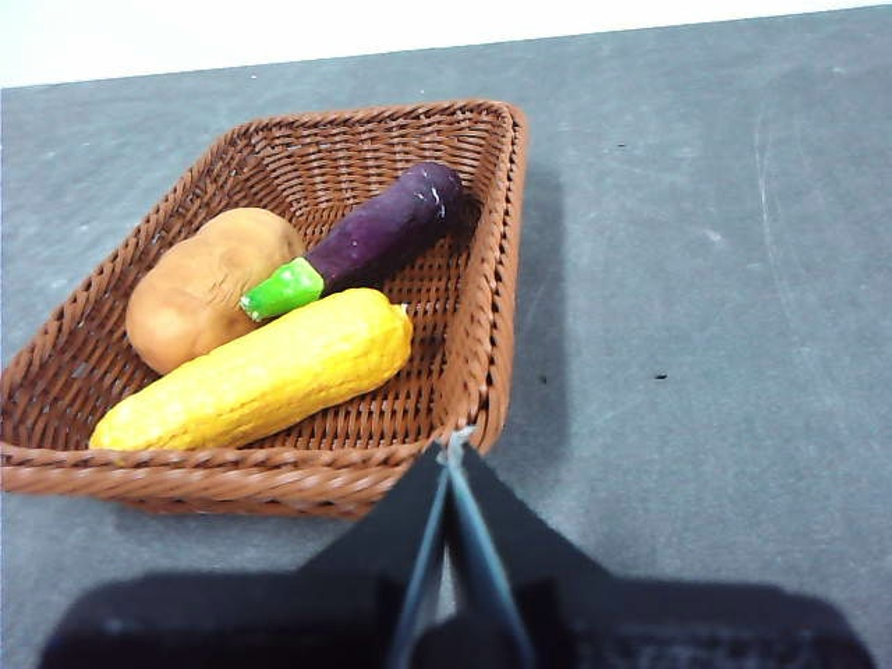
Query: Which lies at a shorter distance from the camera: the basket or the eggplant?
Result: eggplant
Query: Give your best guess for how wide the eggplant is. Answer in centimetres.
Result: 3.1
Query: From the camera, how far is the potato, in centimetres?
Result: 25.7
